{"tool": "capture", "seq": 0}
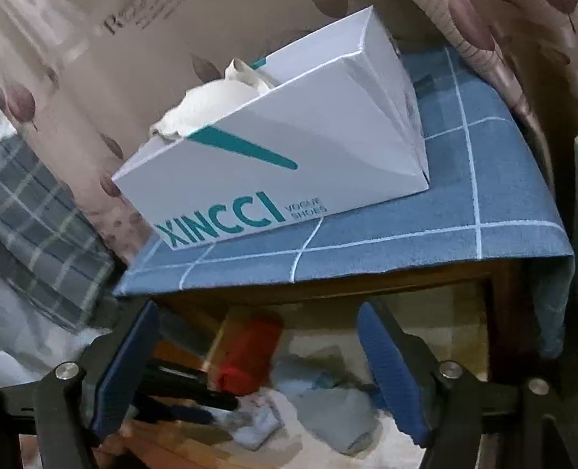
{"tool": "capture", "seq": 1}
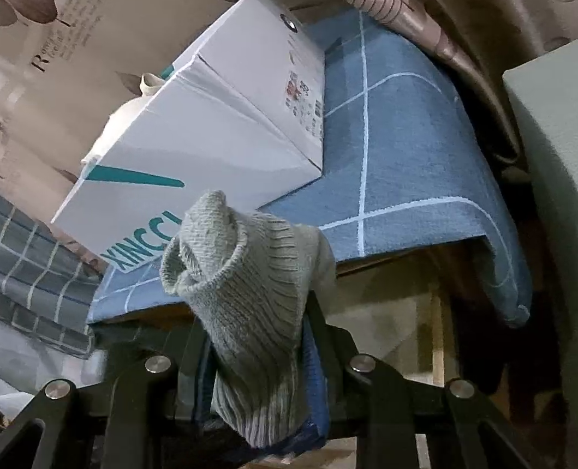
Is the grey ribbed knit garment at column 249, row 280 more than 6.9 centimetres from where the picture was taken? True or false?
True.
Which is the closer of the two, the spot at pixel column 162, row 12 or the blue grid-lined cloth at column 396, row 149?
The blue grid-lined cloth at column 396, row 149.
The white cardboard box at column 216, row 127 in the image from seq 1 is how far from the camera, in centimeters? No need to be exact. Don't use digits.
Twenty centimetres.
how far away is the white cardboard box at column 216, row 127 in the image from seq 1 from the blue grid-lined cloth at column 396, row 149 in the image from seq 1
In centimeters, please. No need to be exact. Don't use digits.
Eleven centimetres.
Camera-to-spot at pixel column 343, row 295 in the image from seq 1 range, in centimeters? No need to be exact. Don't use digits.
Forty-five centimetres.
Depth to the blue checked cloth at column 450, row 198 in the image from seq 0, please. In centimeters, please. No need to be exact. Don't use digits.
Twenty-one centimetres.
